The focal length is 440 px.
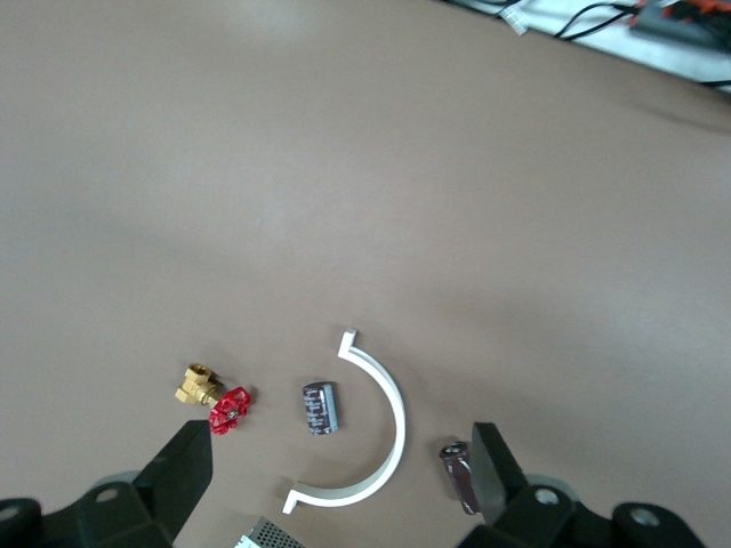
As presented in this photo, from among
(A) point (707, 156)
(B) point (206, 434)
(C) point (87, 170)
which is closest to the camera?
(B) point (206, 434)

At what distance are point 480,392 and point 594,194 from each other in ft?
0.731

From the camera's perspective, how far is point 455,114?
43.5 centimetres

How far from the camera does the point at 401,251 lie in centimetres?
44.6

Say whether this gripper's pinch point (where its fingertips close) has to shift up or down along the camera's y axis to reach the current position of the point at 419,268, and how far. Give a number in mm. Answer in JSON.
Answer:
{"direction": "up", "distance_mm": 72}

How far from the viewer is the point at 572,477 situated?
17.21 inches

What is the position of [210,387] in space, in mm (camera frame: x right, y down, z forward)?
(-162, 112, 452)

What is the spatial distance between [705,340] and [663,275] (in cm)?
7.4

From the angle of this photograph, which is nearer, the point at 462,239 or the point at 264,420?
the point at 462,239

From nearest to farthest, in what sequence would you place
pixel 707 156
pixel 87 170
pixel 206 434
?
pixel 206 434 → pixel 707 156 → pixel 87 170

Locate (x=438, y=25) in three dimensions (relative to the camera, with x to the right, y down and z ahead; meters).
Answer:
(0.068, -0.250, 0.434)

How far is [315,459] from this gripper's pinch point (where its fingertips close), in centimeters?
32.9

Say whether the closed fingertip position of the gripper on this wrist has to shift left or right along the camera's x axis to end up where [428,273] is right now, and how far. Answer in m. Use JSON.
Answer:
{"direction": "right", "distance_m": 0.070}

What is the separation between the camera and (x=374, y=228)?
0.448 meters

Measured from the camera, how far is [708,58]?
0.410 meters

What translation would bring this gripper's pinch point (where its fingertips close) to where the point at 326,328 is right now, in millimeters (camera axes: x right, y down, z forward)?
(-34, -11, 293)

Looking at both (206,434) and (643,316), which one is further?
(643,316)

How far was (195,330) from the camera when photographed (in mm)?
471

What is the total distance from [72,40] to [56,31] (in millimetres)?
21

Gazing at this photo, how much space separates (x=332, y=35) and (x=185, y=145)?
0.623 ft

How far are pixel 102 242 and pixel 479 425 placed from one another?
0.475 metres

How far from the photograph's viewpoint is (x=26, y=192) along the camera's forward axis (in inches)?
19.09

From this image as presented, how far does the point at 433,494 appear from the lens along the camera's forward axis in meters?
0.452

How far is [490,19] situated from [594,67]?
110 mm

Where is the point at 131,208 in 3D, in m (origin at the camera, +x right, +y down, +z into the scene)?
(-0.255, -0.076, 0.473)

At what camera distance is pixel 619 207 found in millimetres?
423

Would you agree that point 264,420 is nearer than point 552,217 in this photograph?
No
